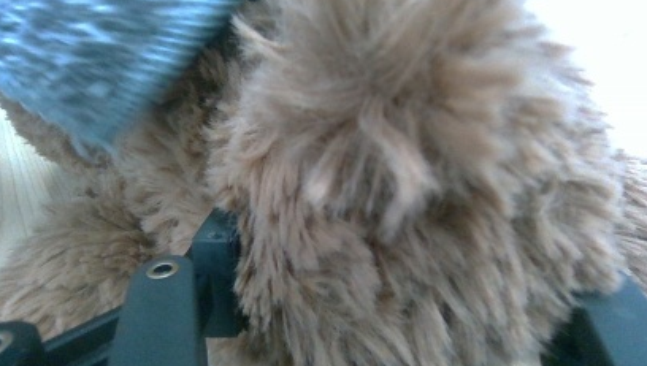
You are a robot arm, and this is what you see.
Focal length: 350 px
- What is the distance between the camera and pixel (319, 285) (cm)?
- about 7.2 centimeters
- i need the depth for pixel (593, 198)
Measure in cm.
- about 6.6 centimeters
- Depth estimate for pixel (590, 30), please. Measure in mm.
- about 348 millimeters
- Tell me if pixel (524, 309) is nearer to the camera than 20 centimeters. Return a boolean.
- true
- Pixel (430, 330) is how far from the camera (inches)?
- about 2.7 inches
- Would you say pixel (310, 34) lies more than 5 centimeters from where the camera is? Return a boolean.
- true
